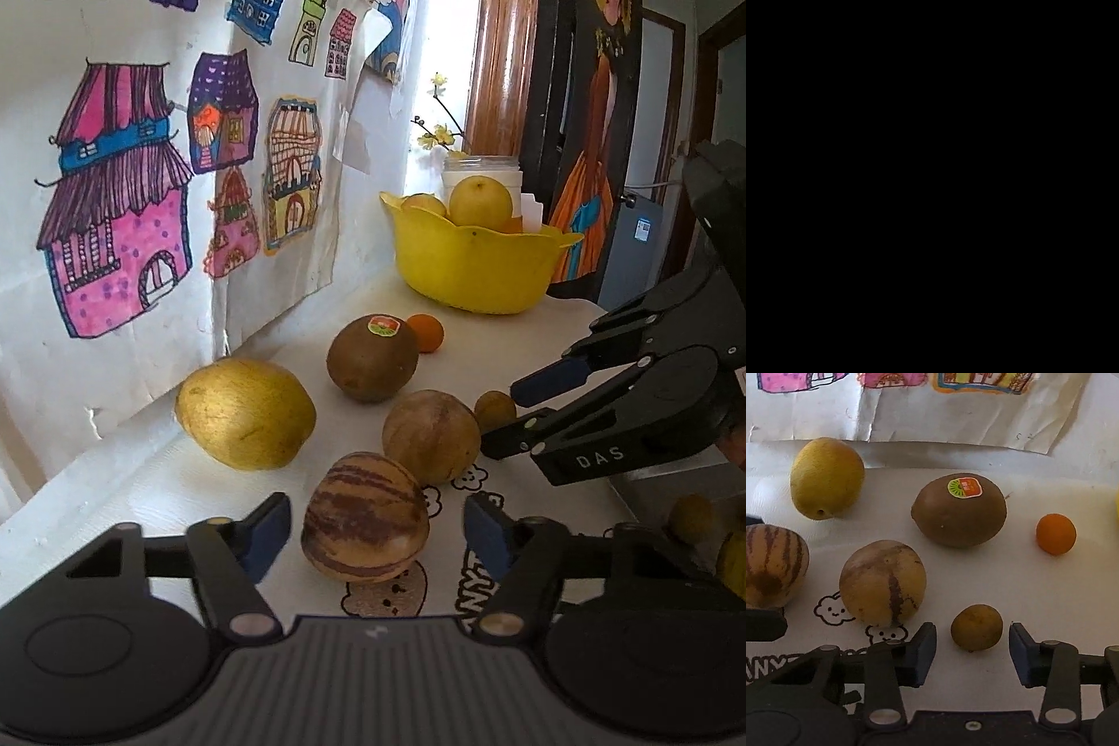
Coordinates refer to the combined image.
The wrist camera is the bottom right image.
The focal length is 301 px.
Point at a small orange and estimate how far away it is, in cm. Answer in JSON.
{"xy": [1055, 533], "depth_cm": 22.6}
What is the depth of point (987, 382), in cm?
20.3
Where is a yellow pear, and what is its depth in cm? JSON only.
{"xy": [827, 478], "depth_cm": 16.7}
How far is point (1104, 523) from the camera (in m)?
0.28
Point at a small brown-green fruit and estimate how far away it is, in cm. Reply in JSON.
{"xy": [977, 627], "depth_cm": 15.8}
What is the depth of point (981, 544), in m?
0.22
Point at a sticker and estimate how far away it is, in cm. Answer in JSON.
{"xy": [964, 487], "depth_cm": 18.4}
